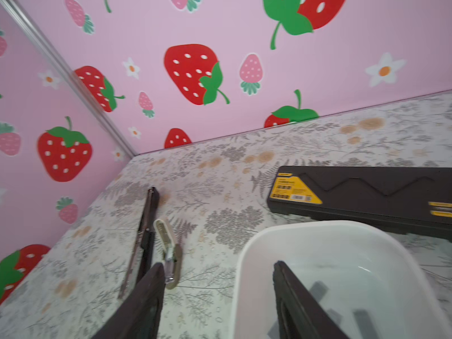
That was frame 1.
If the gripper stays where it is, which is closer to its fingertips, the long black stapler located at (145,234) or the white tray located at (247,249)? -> the white tray
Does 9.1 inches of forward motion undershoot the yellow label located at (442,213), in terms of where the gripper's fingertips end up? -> nope
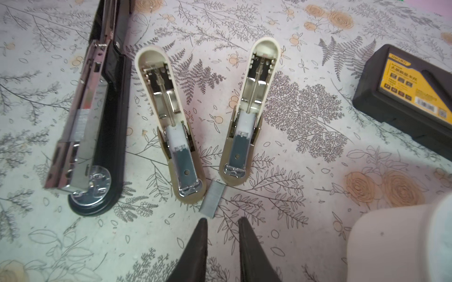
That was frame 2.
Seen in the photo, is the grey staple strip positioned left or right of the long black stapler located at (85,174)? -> right
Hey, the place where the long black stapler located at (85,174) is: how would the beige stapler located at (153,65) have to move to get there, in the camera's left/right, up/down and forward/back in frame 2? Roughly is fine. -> left: 2 inches; down: 3 inches; forward: 0 inches
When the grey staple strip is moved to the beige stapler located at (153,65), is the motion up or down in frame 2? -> up
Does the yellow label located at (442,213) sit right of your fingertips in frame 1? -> yep
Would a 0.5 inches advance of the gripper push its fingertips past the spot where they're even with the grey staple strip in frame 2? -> nope
